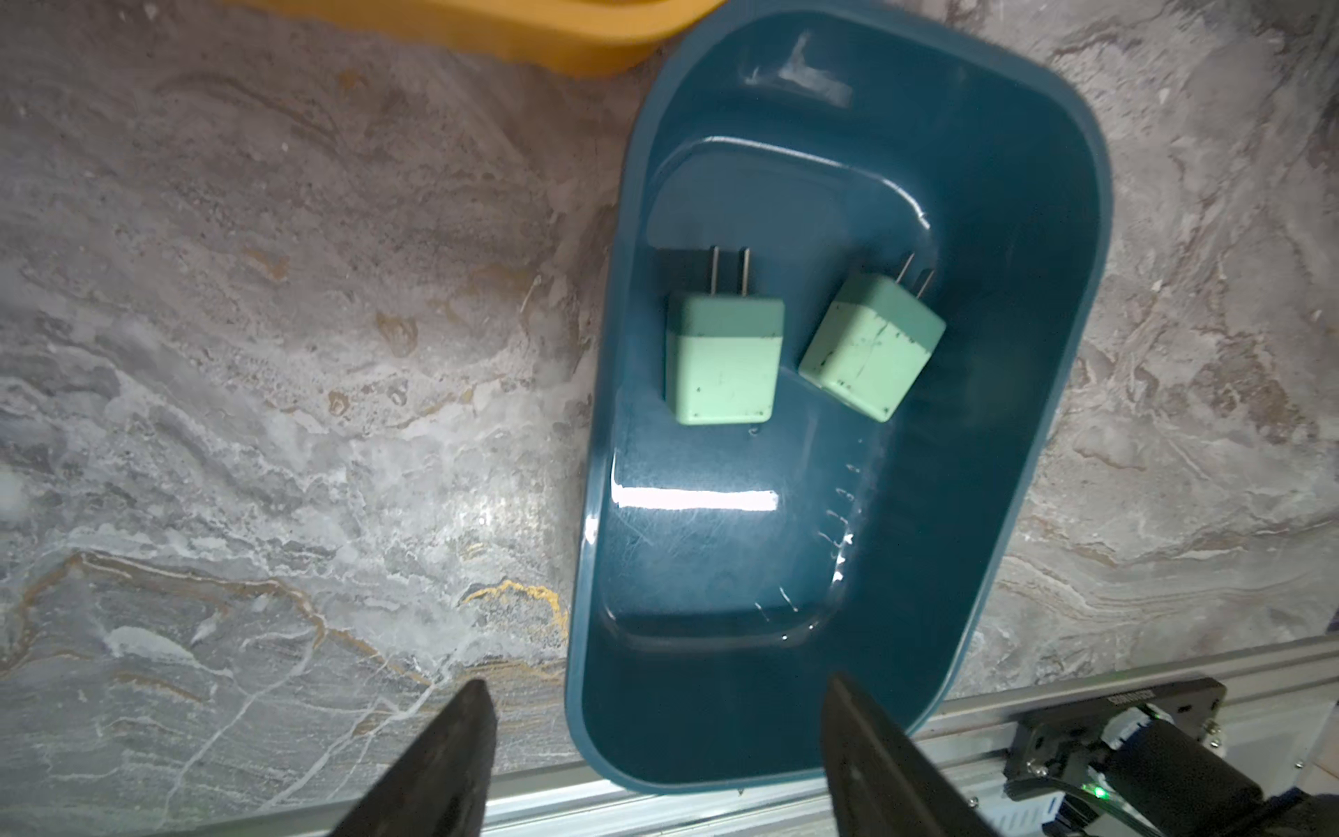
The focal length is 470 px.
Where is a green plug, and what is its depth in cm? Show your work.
Position in the image: (881, 333)
Edges: (834, 301), (928, 359)
Size in the image = sqrt((928 - 834)^2 + (359 - 301)^2) = 110 px
Actual size: about 4.4 cm
Depth = focal length * actual size / size in the image = 470 * 4.4 / 110 = 18.8 cm
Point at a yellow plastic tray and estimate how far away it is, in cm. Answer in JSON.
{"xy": [574, 36], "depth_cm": 10.6}
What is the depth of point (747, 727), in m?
0.20
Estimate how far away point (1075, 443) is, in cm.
26.4
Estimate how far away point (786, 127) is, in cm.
17.4
